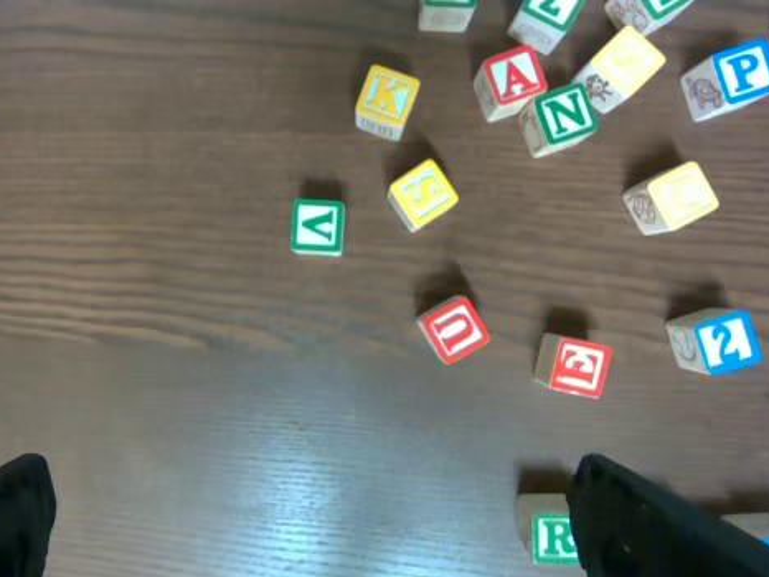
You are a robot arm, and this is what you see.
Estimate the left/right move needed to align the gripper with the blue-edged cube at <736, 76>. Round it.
Roughly 24 centimetres right.
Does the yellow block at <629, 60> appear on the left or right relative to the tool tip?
Pretty sure it's right.
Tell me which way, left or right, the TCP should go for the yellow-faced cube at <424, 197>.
right
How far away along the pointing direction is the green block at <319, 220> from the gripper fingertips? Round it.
Roughly 23 centimetres.
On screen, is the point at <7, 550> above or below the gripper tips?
In the shot, the point at <7, 550> is below the gripper tips.
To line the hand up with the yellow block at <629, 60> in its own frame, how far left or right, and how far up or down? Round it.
Move the gripper 18 centimetres right and 6 centimetres up.
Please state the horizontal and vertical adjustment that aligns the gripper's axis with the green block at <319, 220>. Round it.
The sideways and vertical offset from the gripper's axis to the green block at <319, 220> is 1 centimetre right and 3 centimetres down.
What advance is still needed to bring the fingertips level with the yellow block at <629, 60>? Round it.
26 centimetres or so.
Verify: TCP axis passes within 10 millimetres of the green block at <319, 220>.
no
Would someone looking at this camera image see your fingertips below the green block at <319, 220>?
Yes.
